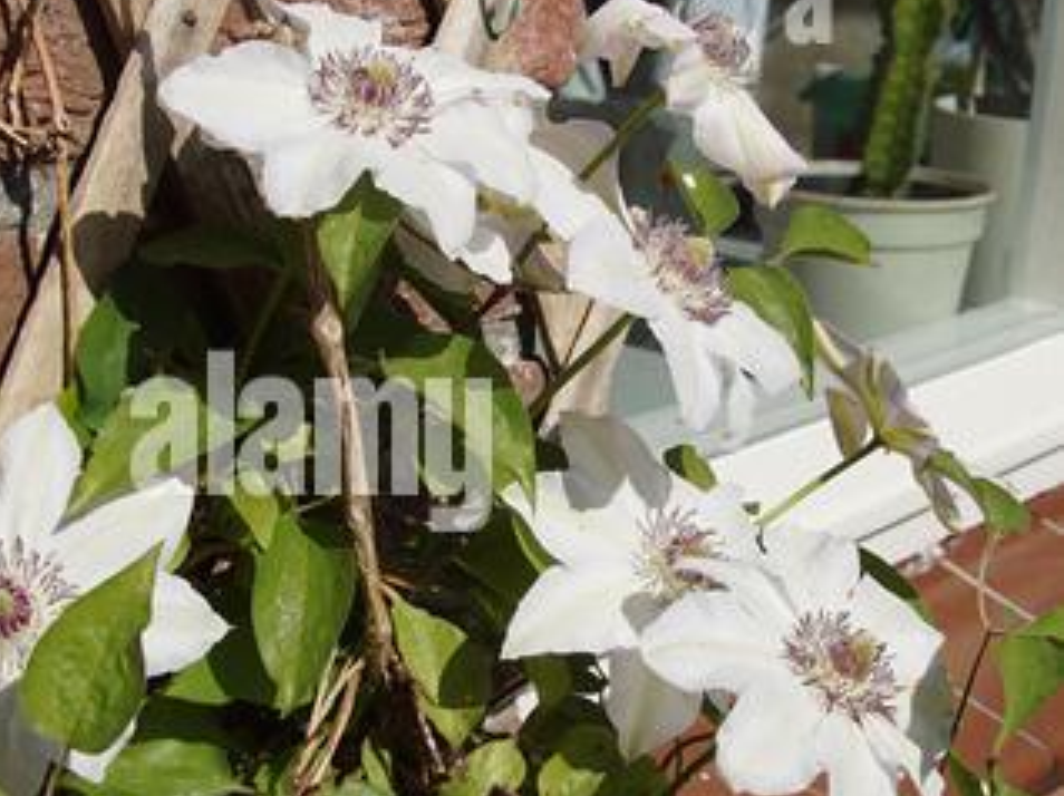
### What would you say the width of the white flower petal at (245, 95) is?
0.036 metres

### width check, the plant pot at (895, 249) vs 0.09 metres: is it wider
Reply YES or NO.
YES

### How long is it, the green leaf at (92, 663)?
0.068 metres

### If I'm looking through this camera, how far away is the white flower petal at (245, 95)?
1.033 metres

